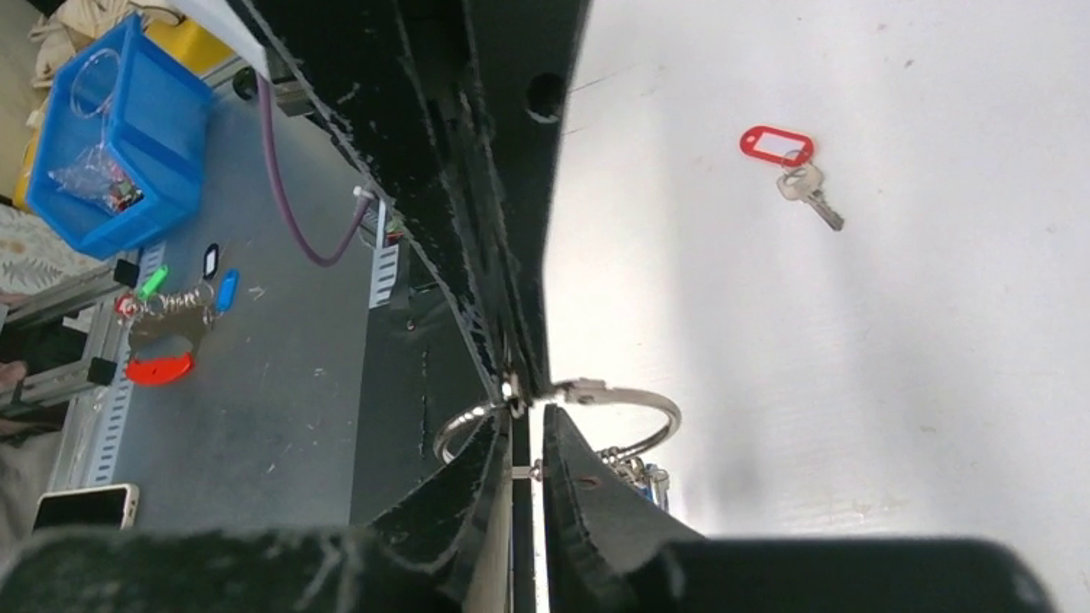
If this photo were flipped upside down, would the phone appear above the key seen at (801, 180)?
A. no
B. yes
B
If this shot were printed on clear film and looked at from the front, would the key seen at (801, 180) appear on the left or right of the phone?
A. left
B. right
B
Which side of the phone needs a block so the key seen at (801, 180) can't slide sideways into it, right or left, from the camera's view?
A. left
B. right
B
